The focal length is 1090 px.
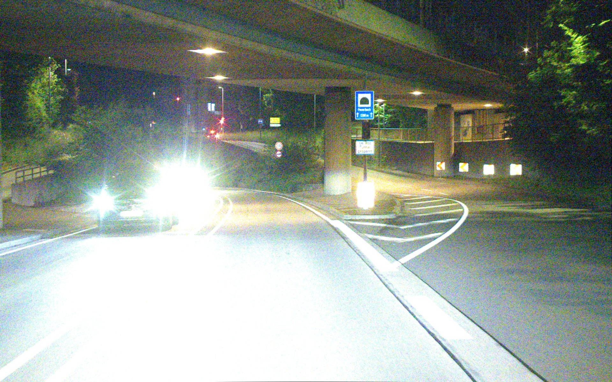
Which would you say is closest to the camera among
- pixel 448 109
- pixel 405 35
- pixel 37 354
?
pixel 37 354

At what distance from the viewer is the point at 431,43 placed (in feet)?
149

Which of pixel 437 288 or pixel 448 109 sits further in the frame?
pixel 448 109

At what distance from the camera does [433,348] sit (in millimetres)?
9216

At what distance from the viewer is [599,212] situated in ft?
104

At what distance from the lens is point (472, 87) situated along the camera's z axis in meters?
61.0

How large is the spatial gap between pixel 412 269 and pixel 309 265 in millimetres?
1705

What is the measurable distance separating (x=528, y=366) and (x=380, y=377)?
119cm

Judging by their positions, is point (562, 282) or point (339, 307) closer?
point (339, 307)

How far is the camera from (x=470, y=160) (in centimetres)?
6422

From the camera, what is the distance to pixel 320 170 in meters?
70.3

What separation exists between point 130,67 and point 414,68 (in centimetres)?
1468

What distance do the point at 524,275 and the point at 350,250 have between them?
4.73m

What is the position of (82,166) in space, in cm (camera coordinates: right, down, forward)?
(-860, -82, 4237)

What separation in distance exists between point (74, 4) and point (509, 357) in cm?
1716

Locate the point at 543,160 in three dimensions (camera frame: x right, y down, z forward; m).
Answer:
(11.69, -1.31, 53.28)

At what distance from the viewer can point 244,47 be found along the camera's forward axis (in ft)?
110

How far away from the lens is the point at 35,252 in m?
20.5

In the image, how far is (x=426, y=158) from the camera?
254 feet

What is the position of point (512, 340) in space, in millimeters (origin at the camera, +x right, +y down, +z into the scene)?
(1813, 1331, 9512)

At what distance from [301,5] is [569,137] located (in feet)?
51.8

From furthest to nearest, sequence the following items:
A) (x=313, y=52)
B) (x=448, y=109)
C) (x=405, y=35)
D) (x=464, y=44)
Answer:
(x=448, y=109)
(x=464, y=44)
(x=405, y=35)
(x=313, y=52)

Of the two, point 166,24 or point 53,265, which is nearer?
point 53,265
